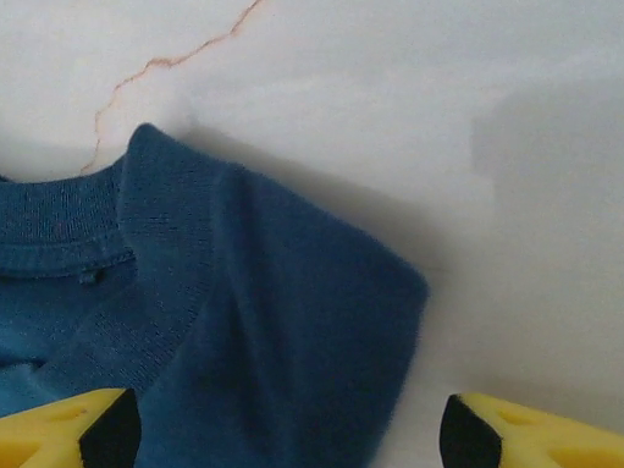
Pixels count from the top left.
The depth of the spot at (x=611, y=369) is 0.091 metres.
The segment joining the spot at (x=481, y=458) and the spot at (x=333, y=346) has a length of 0.037 metres.
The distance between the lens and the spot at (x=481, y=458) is 0.078 metres.
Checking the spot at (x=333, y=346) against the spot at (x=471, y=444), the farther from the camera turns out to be the spot at (x=333, y=346).
